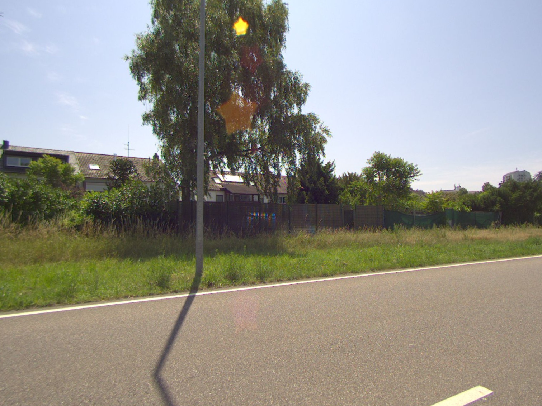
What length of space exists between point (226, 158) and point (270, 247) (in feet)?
39.9

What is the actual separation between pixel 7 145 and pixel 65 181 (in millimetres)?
12054

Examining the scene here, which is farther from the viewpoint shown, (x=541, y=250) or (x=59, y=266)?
(x=541, y=250)

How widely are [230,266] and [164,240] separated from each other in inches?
175

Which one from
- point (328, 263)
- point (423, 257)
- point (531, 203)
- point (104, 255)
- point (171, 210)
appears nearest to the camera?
point (328, 263)

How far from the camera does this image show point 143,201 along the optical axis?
17.8 metres

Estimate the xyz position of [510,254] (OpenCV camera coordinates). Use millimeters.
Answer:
(8260, 1702, 12612)

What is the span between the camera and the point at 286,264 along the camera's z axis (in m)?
8.63

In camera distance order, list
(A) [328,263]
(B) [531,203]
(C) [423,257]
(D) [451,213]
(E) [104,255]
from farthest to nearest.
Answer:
(B) [531,203], (D) [451,213], (C) [423,257], (E) [104,255], (A) [328,263]

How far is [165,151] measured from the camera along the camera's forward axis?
22217 millimetres

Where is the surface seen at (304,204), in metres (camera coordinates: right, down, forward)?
(2.06, 0.06, 22.21)

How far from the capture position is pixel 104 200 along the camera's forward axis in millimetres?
16262

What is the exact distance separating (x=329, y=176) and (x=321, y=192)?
2517mm

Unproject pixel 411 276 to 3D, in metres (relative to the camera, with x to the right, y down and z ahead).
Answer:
(3.09, 1.55, 7.93)

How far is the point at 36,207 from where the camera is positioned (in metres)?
15.2

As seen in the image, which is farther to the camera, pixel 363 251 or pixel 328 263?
pixel 363 251

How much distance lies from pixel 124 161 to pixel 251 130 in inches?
902

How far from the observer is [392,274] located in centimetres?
808

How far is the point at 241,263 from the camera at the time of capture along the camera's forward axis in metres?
7.77

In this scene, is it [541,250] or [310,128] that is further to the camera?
[310,128]

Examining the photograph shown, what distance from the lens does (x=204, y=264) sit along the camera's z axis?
796cm

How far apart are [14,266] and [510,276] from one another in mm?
10942

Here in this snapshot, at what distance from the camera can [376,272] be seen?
825 centimetres
